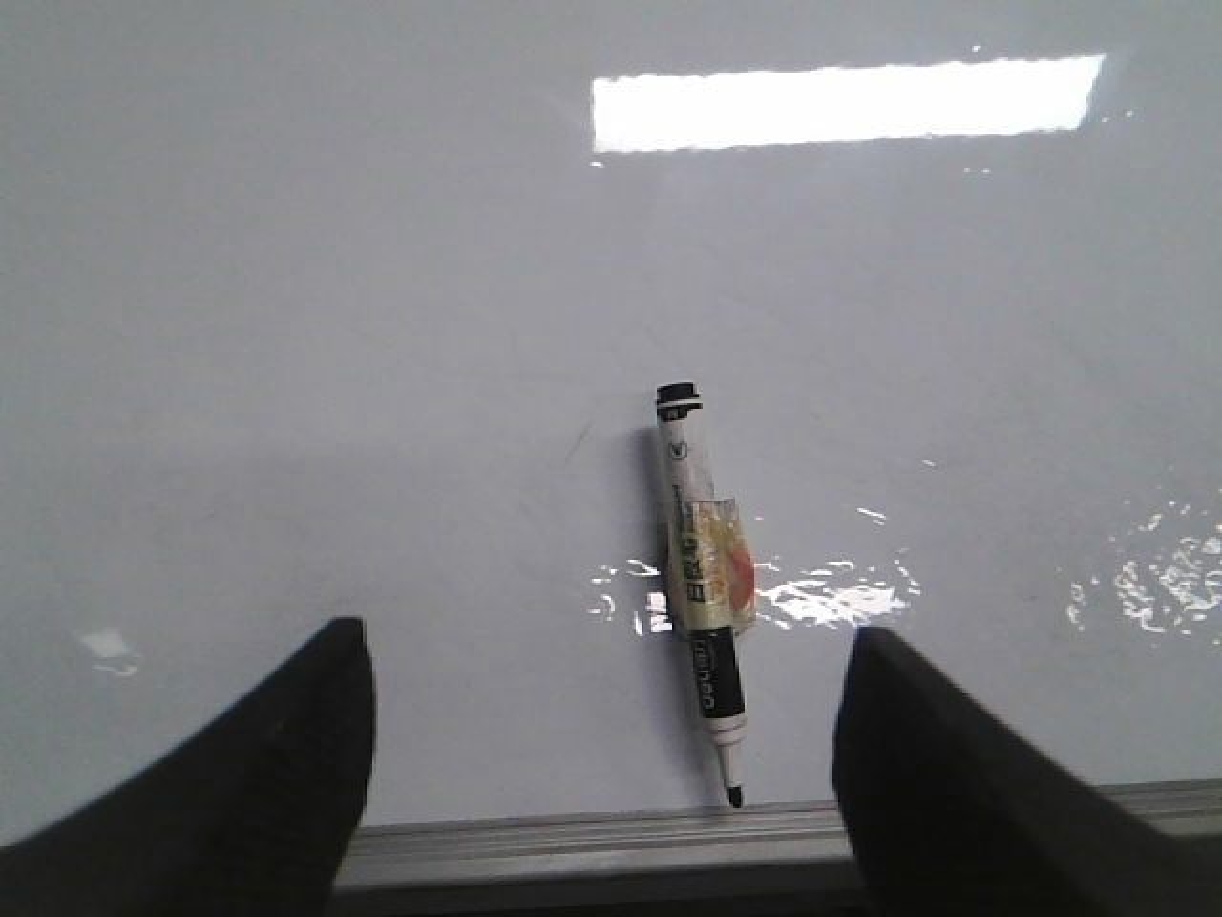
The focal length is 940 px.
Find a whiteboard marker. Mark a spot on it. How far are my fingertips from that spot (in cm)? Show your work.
Where the fingertips would meet: at (609, 687), depth ≈ 11.6 cm
Whiteboard marker: at (707, 612), depth ≈ 30.0 cm
Ahead = object depth − fingertip depth = 30.0 − 11.6 = 18.4 cm
Right of the fingertips ≈ 3.1 cm
Down from the fingertips ≈ 2.8 cm
Total distance = √(ahead² + right² + down²) = √(18.4² + 3.1² + 2.8²) = 18.9 cm
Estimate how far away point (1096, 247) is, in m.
0.354
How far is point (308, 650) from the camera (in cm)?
9.8
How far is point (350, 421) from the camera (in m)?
0.324
